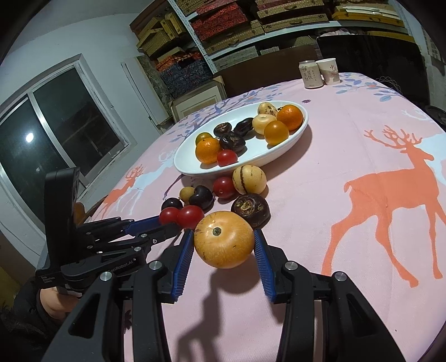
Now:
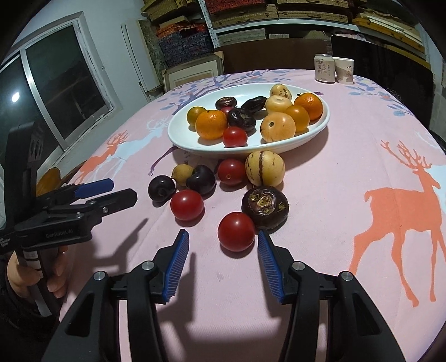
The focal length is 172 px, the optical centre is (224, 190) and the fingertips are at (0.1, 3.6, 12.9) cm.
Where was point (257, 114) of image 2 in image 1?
[248, 133]
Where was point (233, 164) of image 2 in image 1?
[224, 180]
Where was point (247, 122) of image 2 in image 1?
[236, 143]
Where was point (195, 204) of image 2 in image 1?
[197, 215]
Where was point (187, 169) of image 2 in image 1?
[190, 190]
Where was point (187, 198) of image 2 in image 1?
[190, 211]
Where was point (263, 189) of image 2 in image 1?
[246, 196]
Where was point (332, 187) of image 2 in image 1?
[312, 184]
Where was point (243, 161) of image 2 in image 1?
[231, 177]
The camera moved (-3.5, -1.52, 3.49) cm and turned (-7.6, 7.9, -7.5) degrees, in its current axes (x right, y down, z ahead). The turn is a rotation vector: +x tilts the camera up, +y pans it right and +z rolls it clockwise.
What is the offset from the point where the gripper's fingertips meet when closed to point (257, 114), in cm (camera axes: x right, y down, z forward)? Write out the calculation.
Same point in image 1: (248, 133)
Lens distortion: too large to triangulate
Estimated depth ≈ 26.7 cm
Right of the camera ≈ 5.6 cm
Down from the camera ≈ -12.8 cm
Offset = (right, down, depth) − fingertips = (5.6, -12.8, 26.7) − (0.1, 3.6, 12.9) = (5.5, -16.4, 13.8) cm
Between the fingers? no
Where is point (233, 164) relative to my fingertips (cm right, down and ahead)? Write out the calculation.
Same point in image 1: (224, 180)
Lens distortion: small
Without the rotation = (224, 180) rotated by (7.6, -7.9, 7.5) degrees = (203, 155)
Parallax in x = 203 − 233 = -30 px
Pixels from centre = 203 − 224 = -21 px
Depth = (focal length × move right − pixels from centre × move ahead) / parallax = (172 × (-3.5) − (-21) × 3.49) / (-30) = (-602 − (-73.29)) / (-30) = -528.71 / (-30) = 17.6 cm
Right of the camera = (x − centre x) × depth / focal length = (233 − 224) × 17.6 / 172 = 0.9 cm
Down from the camera = (y − centre y) × depth / focal length = (164 − 190) × 17.6 / 172 = -2.7 cm
Offset = (right, down, depth) − fingertips = (0.9, -2.7, 17.6) − (0.1, 3.6, 12.9) = (0.8, -6.3, 4.7) cm
Between the fingers? no
